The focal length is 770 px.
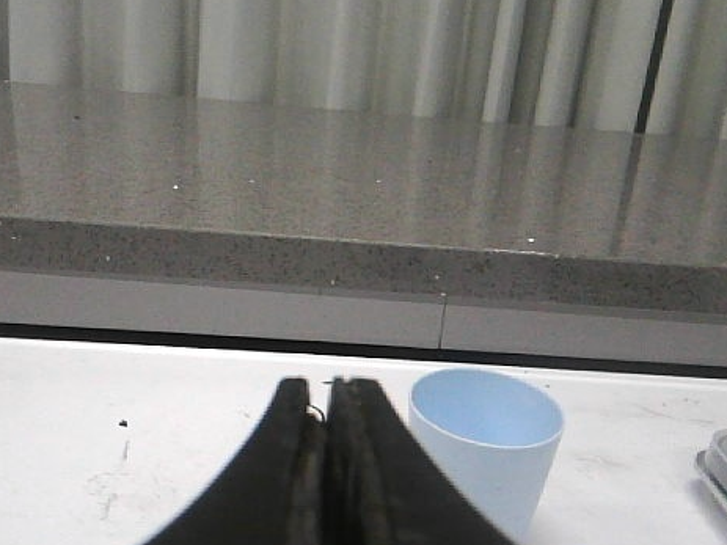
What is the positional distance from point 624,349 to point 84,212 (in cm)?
43.4

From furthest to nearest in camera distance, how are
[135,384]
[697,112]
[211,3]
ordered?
[697,112]
[211,3]
[135,384]

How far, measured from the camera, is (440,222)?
638 mm

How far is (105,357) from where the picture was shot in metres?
0.56

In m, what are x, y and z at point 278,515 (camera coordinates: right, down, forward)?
(-0.009, 0.025, 0.079)

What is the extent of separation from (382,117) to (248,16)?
242 millimetres

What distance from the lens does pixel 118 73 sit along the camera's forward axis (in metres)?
1.12

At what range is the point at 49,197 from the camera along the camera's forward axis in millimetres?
603

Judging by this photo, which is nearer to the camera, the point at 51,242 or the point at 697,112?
the point at 51,242

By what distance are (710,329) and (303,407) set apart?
1.892 ft

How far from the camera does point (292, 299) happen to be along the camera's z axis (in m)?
0.59

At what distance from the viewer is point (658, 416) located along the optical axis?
56.3cm

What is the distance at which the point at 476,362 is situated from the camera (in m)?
0.62

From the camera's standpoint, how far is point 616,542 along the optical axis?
42.9 centimetres

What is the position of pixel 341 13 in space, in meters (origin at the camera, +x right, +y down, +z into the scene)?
(-0.032, -0.376, 1.112)

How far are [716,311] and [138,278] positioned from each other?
44.4cm

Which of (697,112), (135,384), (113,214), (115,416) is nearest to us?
(115,416)

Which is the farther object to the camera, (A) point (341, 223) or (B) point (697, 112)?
(B) point (697, 112)

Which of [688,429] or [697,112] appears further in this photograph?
[697,112]

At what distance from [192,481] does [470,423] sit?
0.16m

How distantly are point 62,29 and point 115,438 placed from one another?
816 mm

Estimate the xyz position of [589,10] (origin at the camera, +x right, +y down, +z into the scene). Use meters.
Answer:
(0.337, -0.391, 1.160)

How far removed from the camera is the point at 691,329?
618 mm
